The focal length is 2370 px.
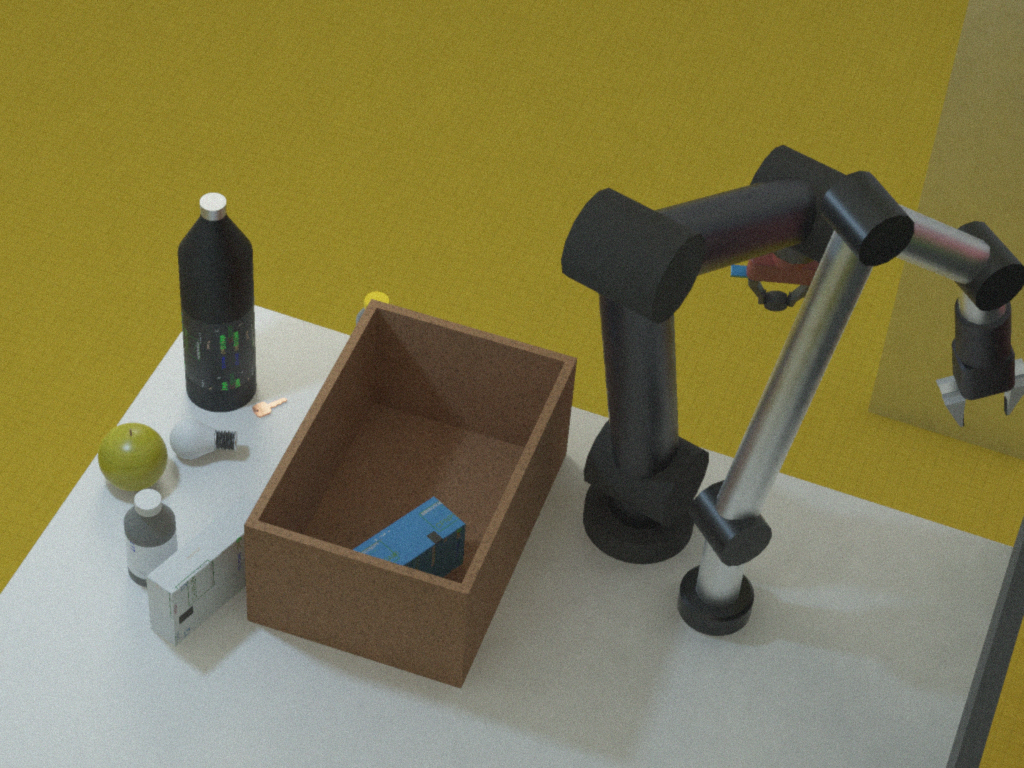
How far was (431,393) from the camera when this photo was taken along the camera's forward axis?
289.5cm

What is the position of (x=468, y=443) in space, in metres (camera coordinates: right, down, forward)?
(-0.053, 0.073, 2.904)

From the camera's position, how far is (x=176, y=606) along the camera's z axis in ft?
8.609

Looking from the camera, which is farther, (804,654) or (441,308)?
(441,308)

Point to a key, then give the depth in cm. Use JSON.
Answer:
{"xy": [266, 408], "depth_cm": 292.4}

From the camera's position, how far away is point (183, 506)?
9.228ft

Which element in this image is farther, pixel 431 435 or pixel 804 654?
pixel 431 435

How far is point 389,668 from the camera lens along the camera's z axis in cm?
266.7

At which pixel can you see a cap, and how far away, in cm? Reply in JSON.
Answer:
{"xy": [776, 301], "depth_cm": 287.6}

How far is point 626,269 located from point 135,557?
712 mm

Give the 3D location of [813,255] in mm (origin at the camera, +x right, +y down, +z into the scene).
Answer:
(336, -143, 2635)

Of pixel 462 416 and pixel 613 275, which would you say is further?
pixel 462 416

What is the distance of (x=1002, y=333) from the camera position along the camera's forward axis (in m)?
2.568

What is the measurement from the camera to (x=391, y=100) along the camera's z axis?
4714mm

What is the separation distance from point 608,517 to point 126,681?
23.32 inches

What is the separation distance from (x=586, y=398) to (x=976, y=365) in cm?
162.3

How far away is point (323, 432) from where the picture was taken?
2.747 m

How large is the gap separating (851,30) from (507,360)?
2374 mm

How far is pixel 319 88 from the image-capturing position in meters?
4.727
